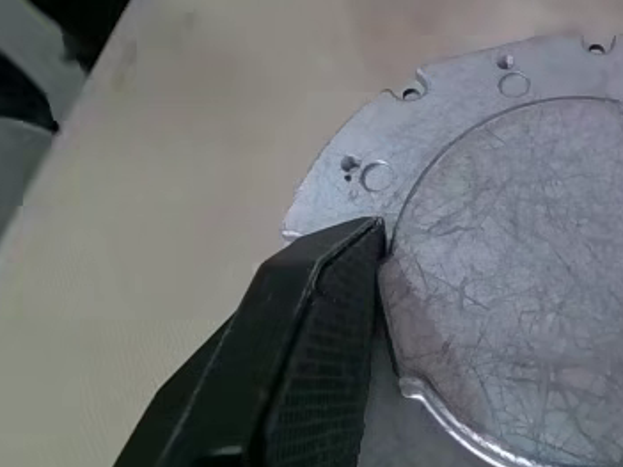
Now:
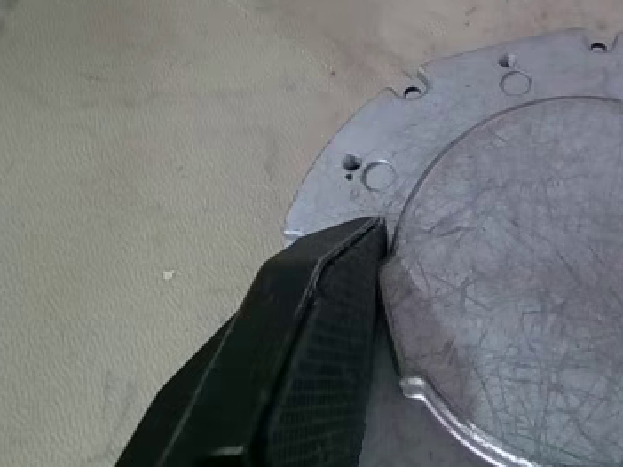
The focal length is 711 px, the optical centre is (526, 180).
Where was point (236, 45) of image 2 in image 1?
[324, 93]
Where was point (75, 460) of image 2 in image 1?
hidden
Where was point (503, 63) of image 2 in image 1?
moved
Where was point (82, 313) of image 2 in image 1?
[186, 323]
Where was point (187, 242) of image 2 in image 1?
hidden
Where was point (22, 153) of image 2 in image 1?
[137, 184]
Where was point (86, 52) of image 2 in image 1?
[193, 98]
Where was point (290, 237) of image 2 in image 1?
on the gripper
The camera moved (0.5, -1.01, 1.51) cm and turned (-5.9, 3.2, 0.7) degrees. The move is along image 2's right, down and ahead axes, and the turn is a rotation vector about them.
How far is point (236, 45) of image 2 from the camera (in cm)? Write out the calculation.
Match in image 1: (324, 93)
Lens distortion: small
With the camera's turn undone = (324, 93) rotated by (5.9, -3.2, -0.7) degrees = (275, 18)
Parallax in x = 275 - 236 = 39 px
Pixels from centre = 275 - 526 = -251 px
Depth = (focal length · move right - pixels from centre · move ahead) / parallax = (711 · 0.5 - (-251) · 1.51) / 39 = (355.5 - (-379.01)) / 39 = 734.51 / 39 = 18.8 cm
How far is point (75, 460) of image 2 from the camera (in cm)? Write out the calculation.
Match in image 1: hidden, so can't triangulate
Depth by eye ≈ 13.2 cm
